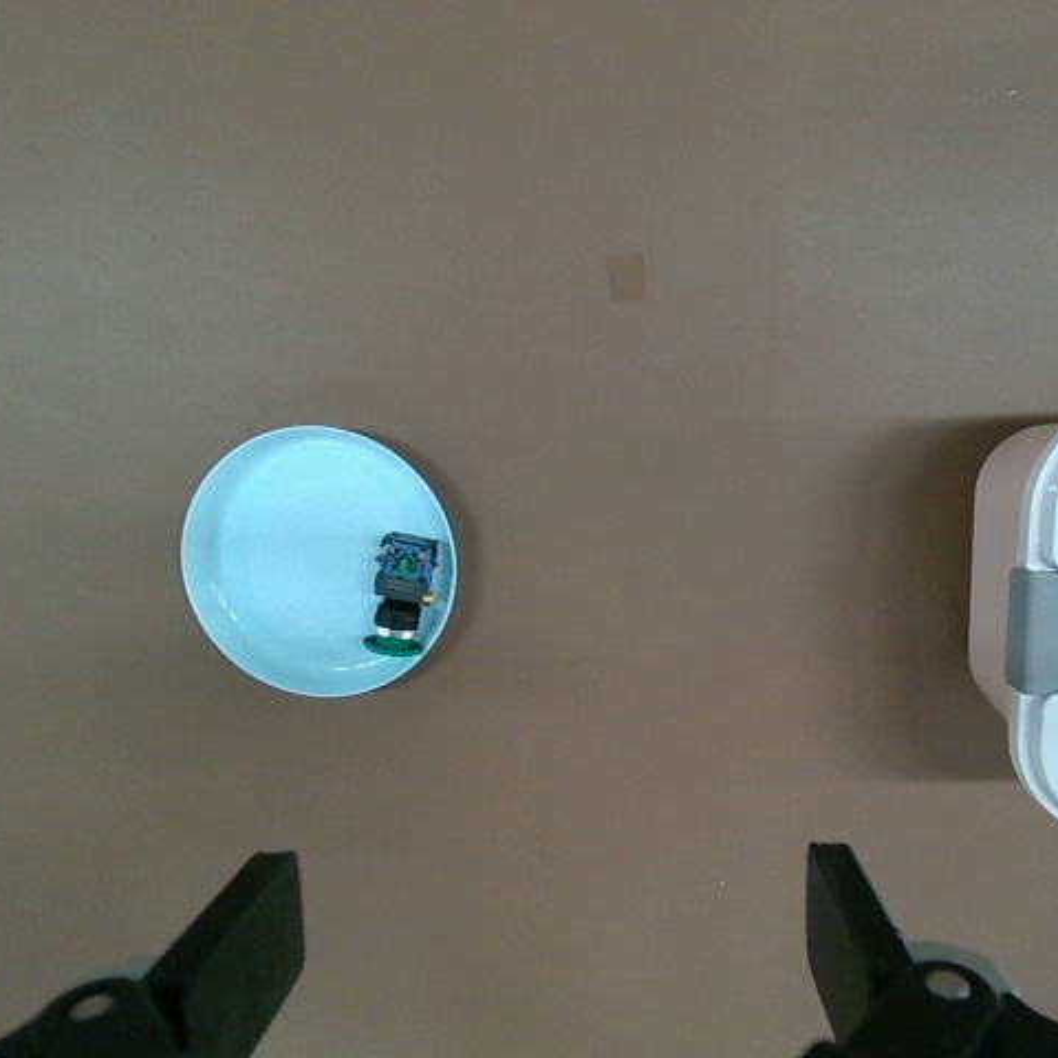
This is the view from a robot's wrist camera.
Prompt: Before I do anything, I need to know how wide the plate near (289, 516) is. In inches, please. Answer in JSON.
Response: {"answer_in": 7.2}

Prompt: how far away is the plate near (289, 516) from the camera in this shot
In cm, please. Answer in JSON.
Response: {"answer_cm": 57.6}

